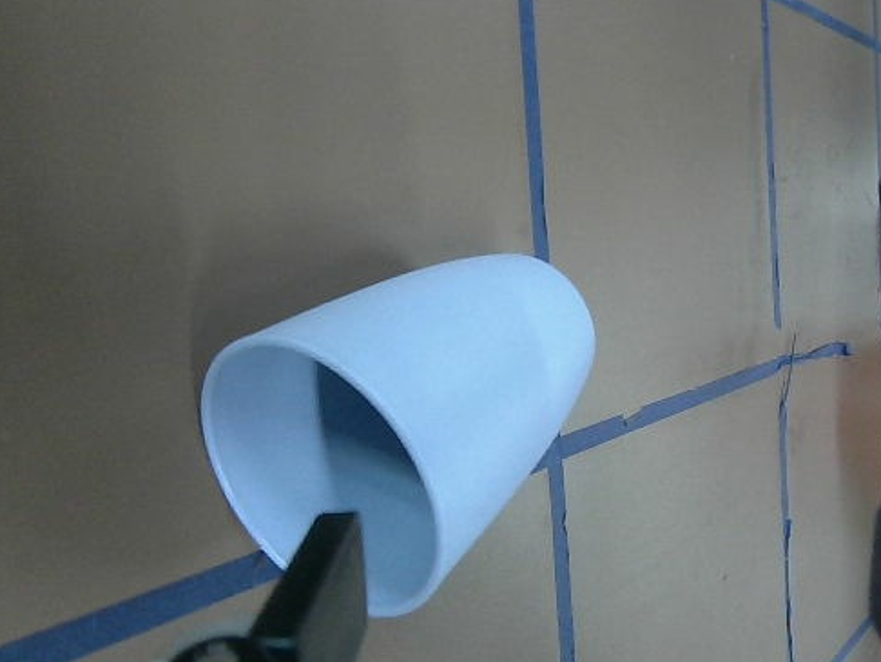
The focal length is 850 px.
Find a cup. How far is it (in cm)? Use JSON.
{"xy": [403, 403], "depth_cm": 19.0}
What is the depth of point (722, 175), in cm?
47.9
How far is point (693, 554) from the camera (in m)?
0.46
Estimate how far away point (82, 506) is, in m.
0.20
